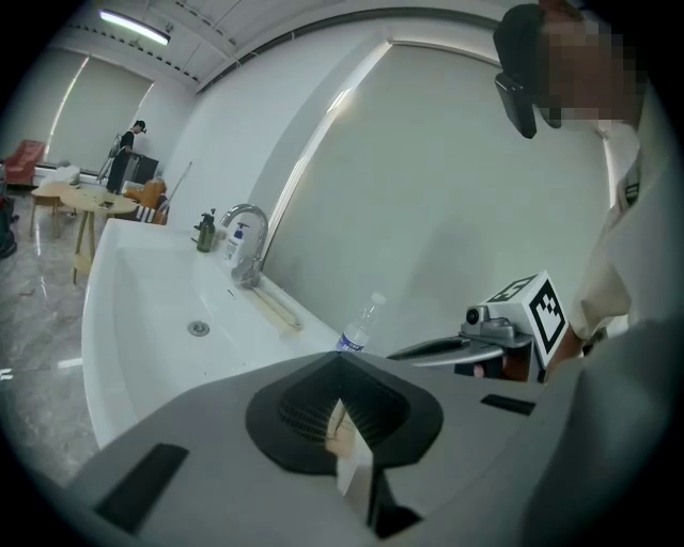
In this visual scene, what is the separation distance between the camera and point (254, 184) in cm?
59.1

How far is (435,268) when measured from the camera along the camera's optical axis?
52.8 centimetres

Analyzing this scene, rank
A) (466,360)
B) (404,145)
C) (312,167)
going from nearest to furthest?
(466,360)
(404,145)
(312,167)

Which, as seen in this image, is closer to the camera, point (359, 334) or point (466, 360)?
point (466, 360)

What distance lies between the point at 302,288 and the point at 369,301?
47.1 centimetres

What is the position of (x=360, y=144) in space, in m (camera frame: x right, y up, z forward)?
(0.091, 0.590, 0.620)

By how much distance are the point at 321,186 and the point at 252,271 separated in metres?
0.50

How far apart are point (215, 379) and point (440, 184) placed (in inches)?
36.49

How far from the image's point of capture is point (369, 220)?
62.0 cm

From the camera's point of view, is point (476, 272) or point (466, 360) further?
point (476, 272)

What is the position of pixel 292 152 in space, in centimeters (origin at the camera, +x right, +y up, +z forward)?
(-22.9, 57.6, 64.3)

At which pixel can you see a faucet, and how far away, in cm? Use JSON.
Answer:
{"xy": [246, 272], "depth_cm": 44.3}

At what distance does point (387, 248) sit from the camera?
23.48 inches

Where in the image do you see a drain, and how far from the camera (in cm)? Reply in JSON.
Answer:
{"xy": [200, 327], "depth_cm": 39.8}

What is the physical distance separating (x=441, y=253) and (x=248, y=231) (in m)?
0.72

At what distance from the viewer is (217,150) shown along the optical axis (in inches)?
30.61

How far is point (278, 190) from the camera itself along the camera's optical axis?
2.344 feet

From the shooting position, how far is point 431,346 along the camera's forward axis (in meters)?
0.15

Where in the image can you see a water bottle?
(358, 329)

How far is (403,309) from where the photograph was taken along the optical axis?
22.66 inches
